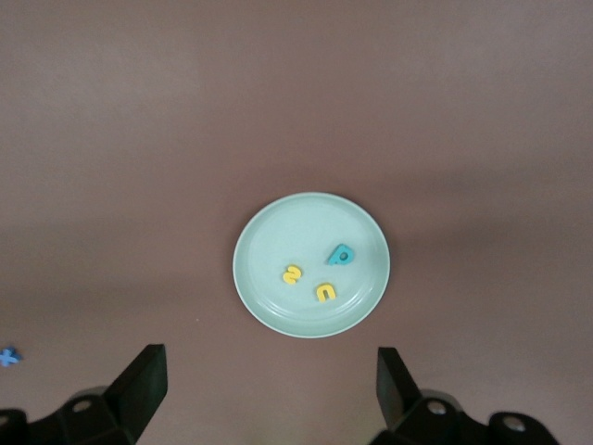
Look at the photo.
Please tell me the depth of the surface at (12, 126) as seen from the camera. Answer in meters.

~0.421 meters

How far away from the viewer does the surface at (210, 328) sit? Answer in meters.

~0.504 meters

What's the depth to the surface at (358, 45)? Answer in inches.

~15.8 inches

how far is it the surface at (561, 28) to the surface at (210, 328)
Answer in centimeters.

~56.7 centimeters

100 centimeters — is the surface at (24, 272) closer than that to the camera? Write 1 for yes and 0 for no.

1

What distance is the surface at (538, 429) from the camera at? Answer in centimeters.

~9.4 centimeters

